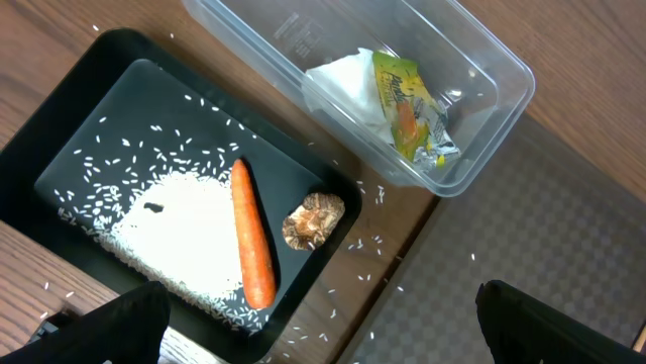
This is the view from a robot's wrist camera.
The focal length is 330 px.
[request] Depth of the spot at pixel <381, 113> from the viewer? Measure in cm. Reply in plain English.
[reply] The photo places the spot at pixel <381, 113> at a depth of 31.1 centimetres.
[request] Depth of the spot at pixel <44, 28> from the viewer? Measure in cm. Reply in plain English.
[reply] The photo places the spot at pixel <44, 28> at a depth of 31.2 centimetres.
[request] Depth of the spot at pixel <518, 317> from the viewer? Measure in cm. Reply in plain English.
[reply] The photo places the spot at pixel <518, 317> at a depth of 7.8 centimetres.
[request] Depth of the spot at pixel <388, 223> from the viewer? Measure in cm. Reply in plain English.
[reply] The photo places the spot at pixel <388, 223> at a depth of 33.9 centimetres.
